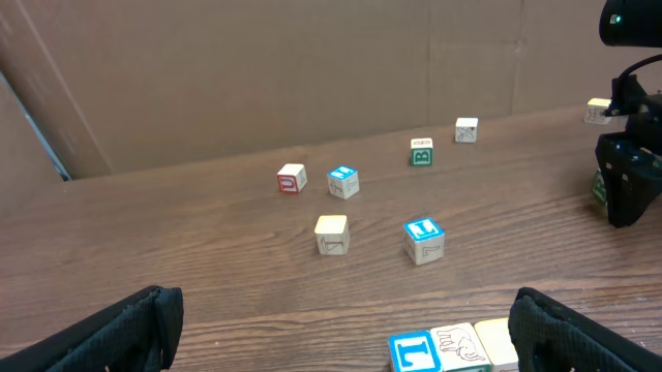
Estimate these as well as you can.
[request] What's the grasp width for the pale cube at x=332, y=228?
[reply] About 34 mm
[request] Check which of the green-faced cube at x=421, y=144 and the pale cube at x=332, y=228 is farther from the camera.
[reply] The green-faced cube
